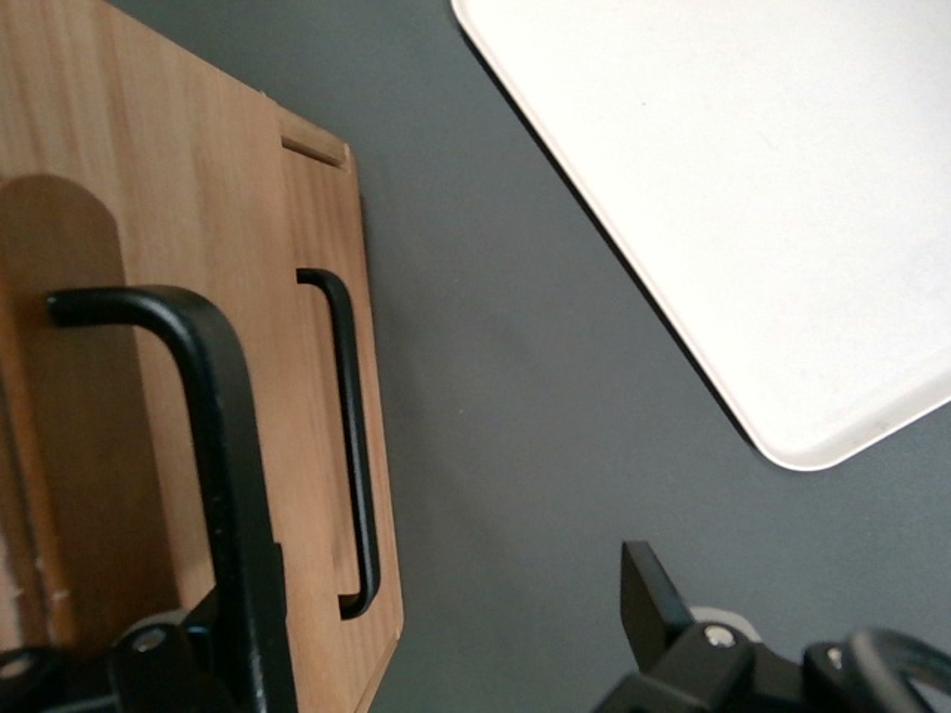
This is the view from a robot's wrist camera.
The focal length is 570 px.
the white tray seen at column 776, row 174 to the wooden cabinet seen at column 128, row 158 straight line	33.2 centimeters
